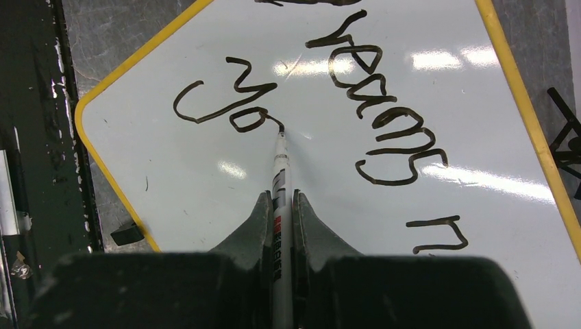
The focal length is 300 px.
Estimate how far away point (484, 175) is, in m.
0.167
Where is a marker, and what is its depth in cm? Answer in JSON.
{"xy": [281, 181], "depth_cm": 14.7}
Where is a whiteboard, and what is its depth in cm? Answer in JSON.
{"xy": [186, 168], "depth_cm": 21.9}
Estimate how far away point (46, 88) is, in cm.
24.8
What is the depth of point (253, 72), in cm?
18.5
